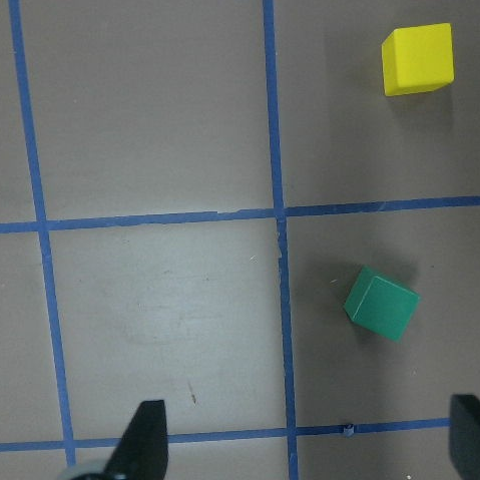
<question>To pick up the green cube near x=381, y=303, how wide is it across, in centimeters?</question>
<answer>6.4cm.</answer>
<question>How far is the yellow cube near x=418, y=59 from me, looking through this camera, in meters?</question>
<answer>0.405m.</answer>
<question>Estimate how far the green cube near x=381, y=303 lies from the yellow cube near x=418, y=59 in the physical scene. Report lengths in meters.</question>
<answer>0.220m.</answer>
